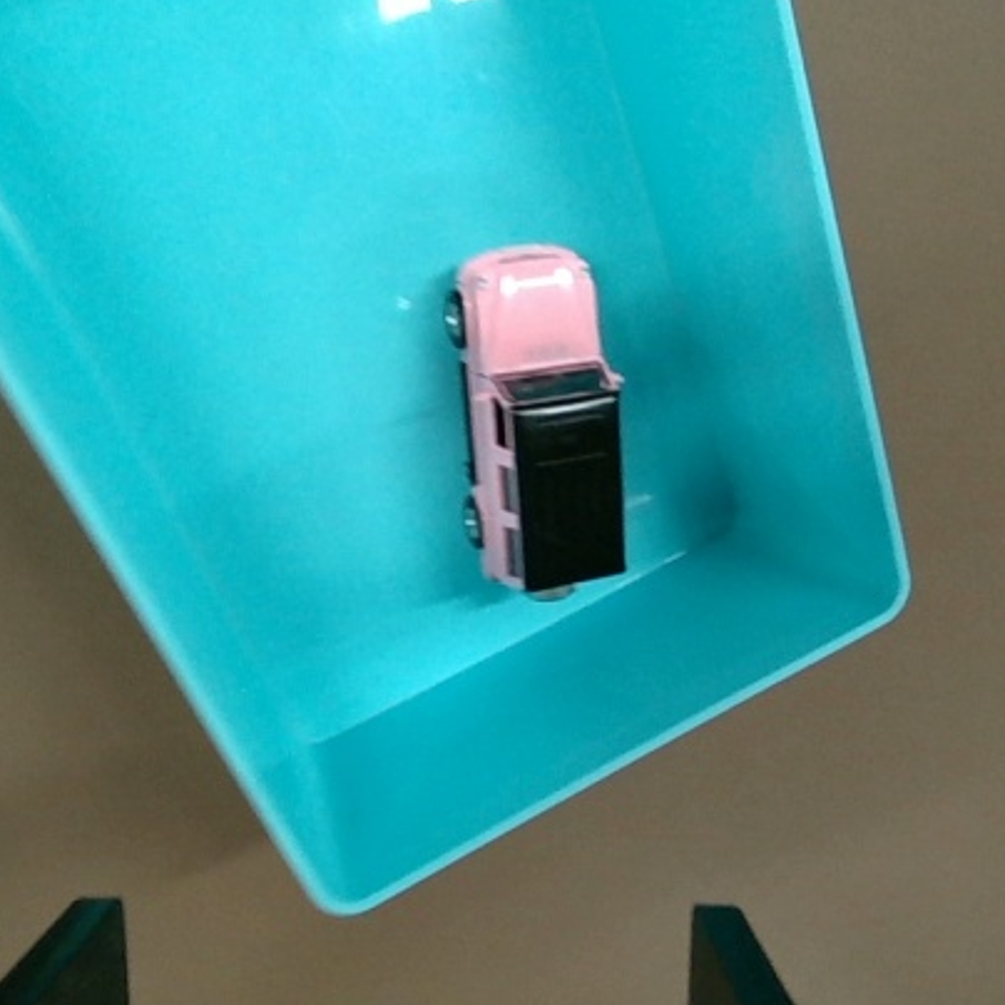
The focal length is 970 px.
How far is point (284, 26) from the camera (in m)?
0.324
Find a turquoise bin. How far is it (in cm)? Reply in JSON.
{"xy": [804, 349], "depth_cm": 33.3}
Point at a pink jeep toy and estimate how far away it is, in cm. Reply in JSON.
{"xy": [531, 421], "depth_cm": 34.0}
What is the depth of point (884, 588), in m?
0.344
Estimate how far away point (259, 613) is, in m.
0.383
